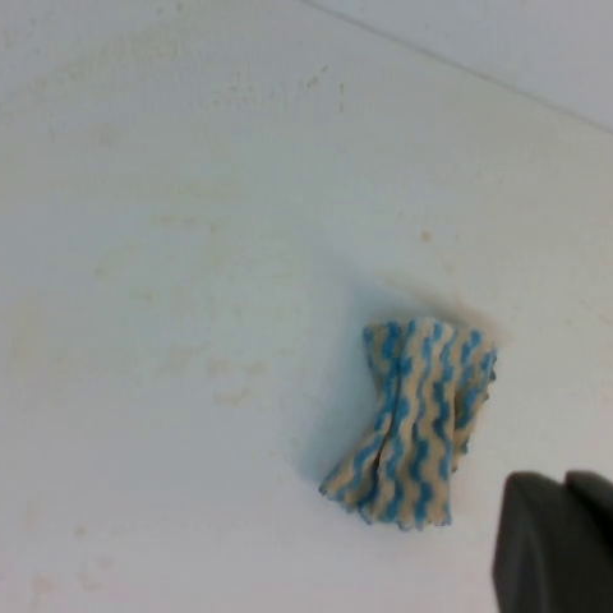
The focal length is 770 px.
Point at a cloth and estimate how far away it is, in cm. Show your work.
Location: (432, 364)
Edges: (382, 521), (439, 321)
Size in pixels = sqrt((439 - 382)**2 + (521 - 321)**2) = 208 px
Actual size ~ 10.9 cm
Distance from the camera = focal length * actual size / size in pixels = 770 * 10.9 / 208 = 40.4 cm
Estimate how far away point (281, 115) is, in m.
0.489
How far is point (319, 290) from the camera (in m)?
0.453
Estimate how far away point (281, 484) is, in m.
0.418
